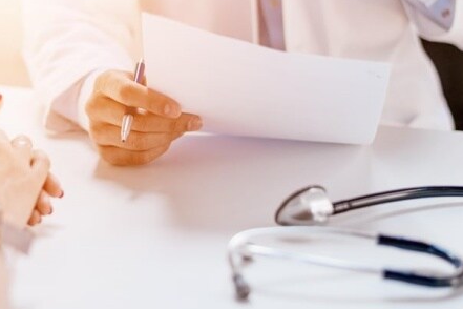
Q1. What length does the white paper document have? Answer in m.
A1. Around 0.27 metres long.

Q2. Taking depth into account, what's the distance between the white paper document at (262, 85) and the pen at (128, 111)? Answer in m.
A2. Looks like 0.16 metres.

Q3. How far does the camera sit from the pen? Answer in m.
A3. Depth: 1.41 metres.

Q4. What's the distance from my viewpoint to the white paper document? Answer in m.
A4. That's 1.37 metres.

